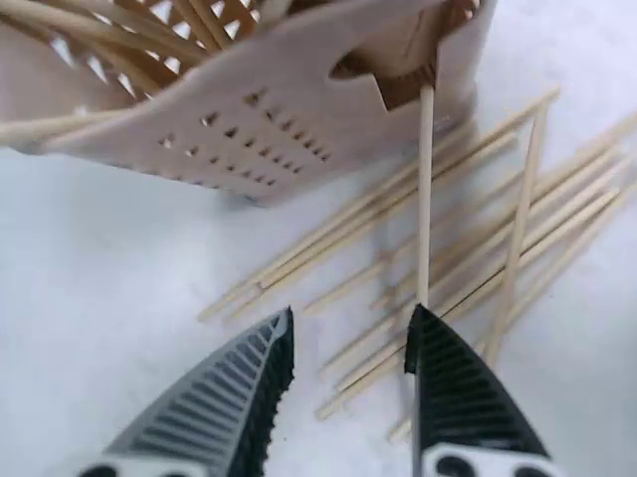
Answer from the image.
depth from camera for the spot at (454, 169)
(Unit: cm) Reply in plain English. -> Measured from the camera, the spot at (454, 169) is 22.6 cm away.
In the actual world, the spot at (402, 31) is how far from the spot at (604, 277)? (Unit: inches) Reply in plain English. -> The estimated distance from the spot at (604, 277) to the spot at (402, 31) is 6.3 in.
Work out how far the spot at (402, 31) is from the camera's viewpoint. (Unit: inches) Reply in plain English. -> The spot at (402, 31) is at a depth of 5.5 in.
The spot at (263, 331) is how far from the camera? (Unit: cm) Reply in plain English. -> In this image, the depth of the spot at (263, 331) is roughly 12.3 cm.
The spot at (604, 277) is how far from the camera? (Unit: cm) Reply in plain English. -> Relative to the camera, the spot at (604, 277) sits at a depth of 21.8 cm.
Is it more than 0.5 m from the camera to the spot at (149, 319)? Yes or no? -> no
